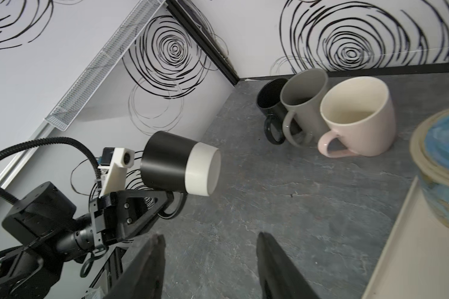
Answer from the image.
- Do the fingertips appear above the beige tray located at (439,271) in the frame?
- yes
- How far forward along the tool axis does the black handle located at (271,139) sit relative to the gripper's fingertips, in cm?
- about 29.7cm
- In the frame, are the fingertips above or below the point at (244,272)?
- above
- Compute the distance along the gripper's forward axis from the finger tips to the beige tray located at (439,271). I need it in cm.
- about 6.1cm
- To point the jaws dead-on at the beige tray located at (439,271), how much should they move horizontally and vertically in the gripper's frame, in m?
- 0.245m right; 0.134m down
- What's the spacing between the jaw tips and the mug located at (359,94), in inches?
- about 12.4in
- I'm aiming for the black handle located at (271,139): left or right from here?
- right
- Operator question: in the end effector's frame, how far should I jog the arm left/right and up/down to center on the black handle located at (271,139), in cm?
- 13.1cm right; 11.7cm down
